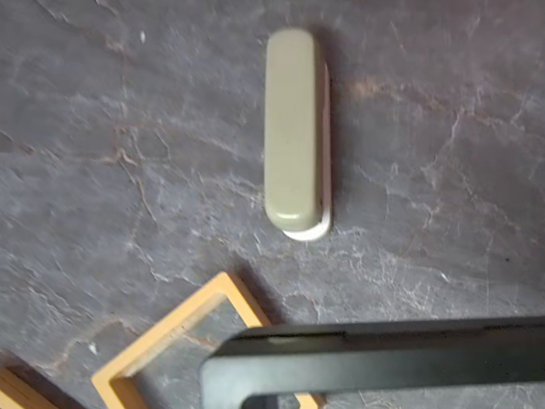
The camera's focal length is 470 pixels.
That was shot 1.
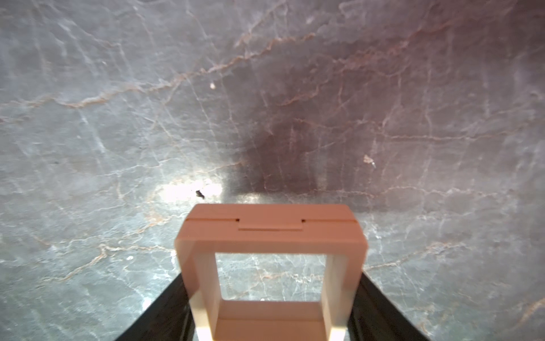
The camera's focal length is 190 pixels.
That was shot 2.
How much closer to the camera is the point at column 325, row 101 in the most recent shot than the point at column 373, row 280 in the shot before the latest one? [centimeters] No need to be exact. 17 centimetres
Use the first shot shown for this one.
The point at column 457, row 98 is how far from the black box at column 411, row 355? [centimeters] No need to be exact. 25 centimetres
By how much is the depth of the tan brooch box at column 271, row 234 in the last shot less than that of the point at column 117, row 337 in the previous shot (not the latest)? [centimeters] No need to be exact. 24 centimetres
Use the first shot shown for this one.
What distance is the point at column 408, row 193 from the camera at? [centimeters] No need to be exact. 28 centimetres
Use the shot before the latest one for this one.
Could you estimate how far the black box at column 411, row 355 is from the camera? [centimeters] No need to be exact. 7 centimetres
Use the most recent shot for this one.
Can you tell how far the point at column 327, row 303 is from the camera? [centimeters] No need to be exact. 9 centimetres
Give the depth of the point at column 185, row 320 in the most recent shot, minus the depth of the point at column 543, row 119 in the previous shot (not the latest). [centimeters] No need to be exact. -18 centimetres
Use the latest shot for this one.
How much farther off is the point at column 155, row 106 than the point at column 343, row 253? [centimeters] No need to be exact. 3 centimetres
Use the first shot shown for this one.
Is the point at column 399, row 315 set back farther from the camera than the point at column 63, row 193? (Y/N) N
